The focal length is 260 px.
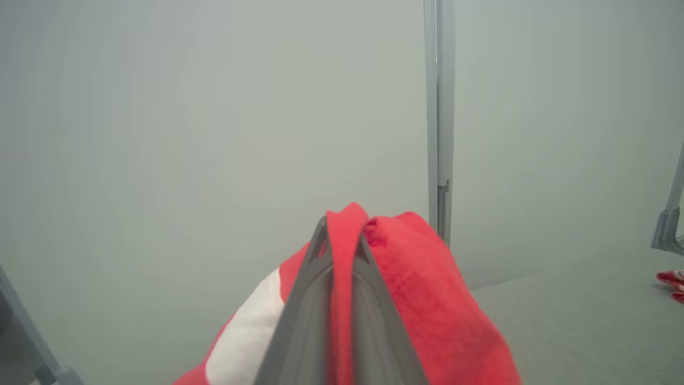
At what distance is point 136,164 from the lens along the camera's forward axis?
1.628ft

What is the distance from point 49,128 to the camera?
441 mm

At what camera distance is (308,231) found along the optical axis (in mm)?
624

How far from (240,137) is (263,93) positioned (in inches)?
3.91

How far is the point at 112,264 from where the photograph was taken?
533 millimetres

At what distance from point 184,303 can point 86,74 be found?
0.49 metres

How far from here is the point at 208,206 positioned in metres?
0.55

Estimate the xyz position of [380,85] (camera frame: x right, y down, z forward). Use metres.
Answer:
(0.085, -0.260, 0.577)

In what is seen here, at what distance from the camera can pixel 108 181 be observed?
49.0 cm

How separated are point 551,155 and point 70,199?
116.4 centimetres

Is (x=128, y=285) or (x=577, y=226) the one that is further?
(x=577, y=226)

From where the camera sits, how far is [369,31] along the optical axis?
0.54m

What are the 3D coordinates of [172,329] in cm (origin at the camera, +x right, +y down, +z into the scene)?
(-39.9, 29.7, 60.6)

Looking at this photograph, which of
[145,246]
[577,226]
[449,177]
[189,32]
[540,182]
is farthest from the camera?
[577,226]

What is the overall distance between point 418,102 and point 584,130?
1.805 ft

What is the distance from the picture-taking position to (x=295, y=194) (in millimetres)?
594

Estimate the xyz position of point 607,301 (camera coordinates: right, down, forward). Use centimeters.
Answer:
(42.0, 15.6, 39.2)

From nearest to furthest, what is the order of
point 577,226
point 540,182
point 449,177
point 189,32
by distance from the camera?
point 189,32
point 449,177
point 540,182
point 577,226

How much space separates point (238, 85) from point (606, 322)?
72.2cm

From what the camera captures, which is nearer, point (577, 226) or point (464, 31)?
point (464, 31)

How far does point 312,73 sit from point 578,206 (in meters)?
0.92

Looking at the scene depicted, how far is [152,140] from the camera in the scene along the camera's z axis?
0.49m

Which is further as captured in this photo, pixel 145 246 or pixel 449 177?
pixel 449 177
